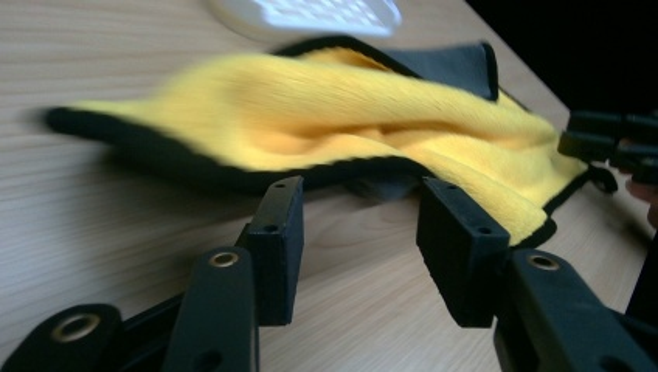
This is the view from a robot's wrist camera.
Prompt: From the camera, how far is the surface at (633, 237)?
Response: 34.7 centimetres.

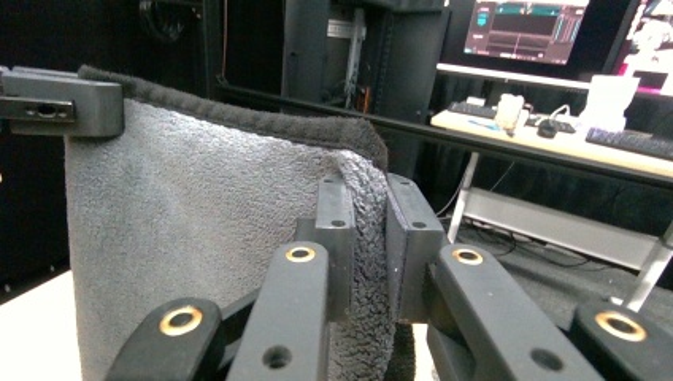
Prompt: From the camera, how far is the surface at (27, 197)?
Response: 110.5 centimetres.

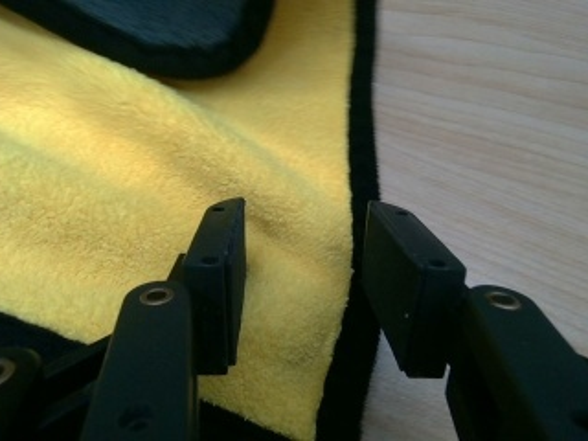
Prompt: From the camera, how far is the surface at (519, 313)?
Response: 6.3 centimetres.

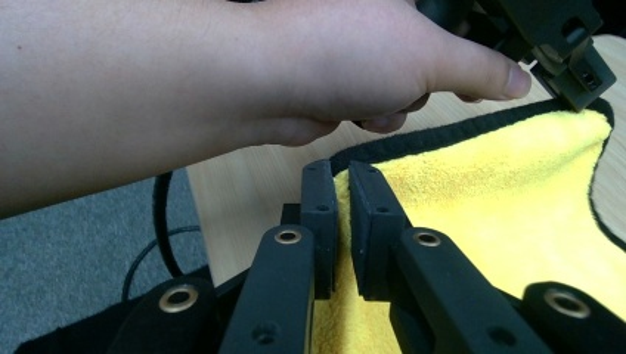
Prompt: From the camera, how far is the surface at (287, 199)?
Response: 24.0 centimetres.

